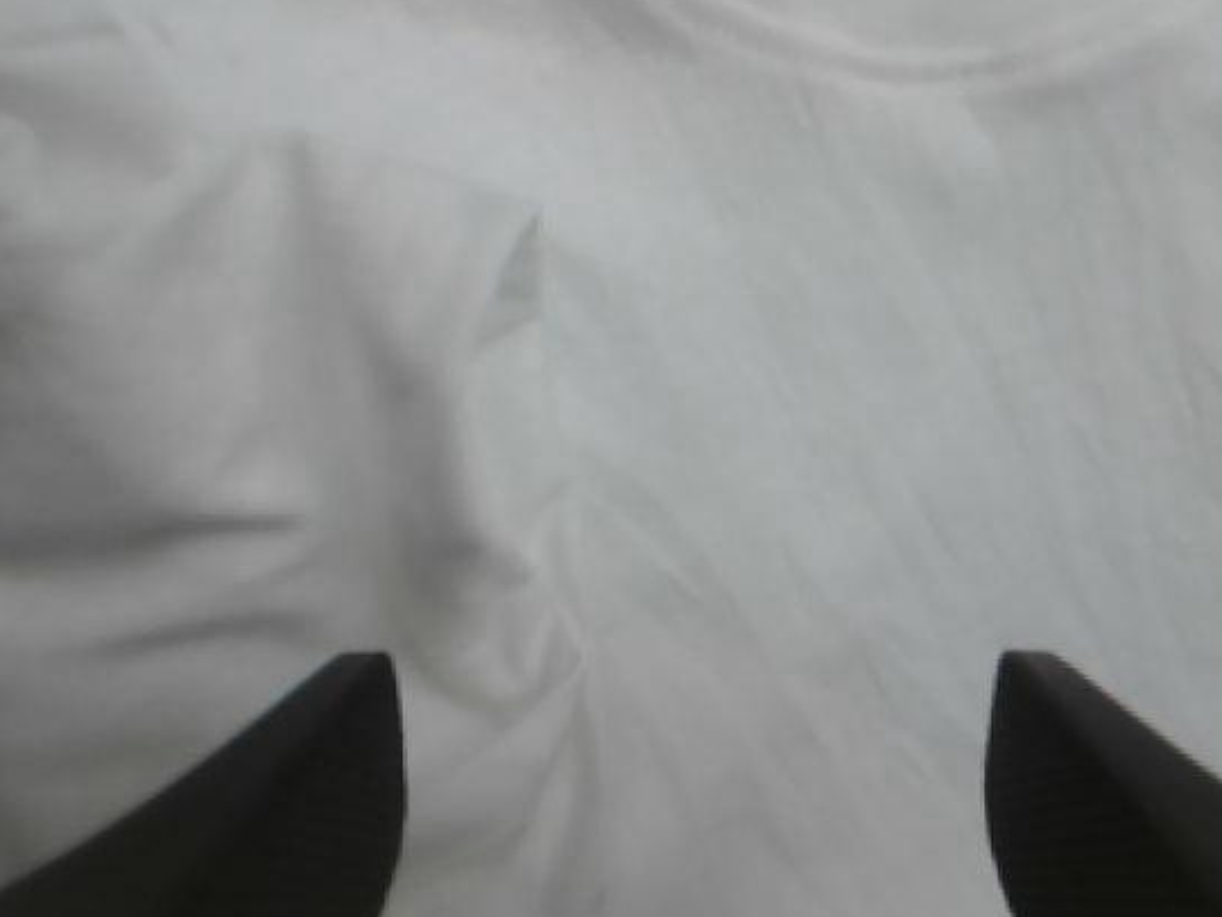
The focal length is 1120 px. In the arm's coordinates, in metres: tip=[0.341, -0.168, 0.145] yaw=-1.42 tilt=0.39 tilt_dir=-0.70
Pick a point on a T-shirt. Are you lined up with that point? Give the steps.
T-shirt: pixel (885, 356)
Where the gripper would land: (590, 597)
Error right in the picture ≈ 0.052 m
Error up in the picture ≈ 0.037 m
Picture right, in the arm's axes = (cos(yaw), sin(yaw)) = (cos(-1.42), sin(-1.42)) = (0.150, -0.989)
Picture up, in the arm's axes = (-sin(yaw), cos(yaw)) = (0.989, 0.150)
Move = error right * picture right + error up * picture up = 0.052 * (0.150, -0.989) + 0.037 * (0.989, 0.150) = (0.044, -0.046) m
Goal = tip + move = (0.341, -0.168) + (0.044, -0.046) = (0.385, -0.214) m
Distance to move = sqrt(0.044^2 + (-0.046)^2) = 0.064 m
Lined up (within 0.02 m)? 0.064 >= 0.02, so no
